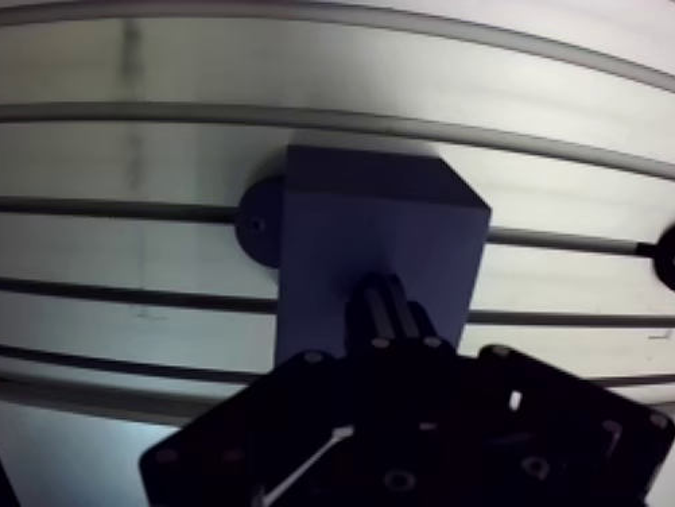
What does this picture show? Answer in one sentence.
A dark gripper is in front of a dark blue box-shaped block, with several long rods running across a pale background.

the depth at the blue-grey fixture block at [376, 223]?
18.1 cm

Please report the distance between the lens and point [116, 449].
29.5 cm

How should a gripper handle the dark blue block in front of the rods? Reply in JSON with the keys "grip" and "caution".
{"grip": "close the fingers evenly on two opposite flat sides", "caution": "avoid knocking the nearby rods"}

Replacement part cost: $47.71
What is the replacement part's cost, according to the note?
The replacement part costs $47.71.

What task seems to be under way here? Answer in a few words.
Reaching for or gripping a block

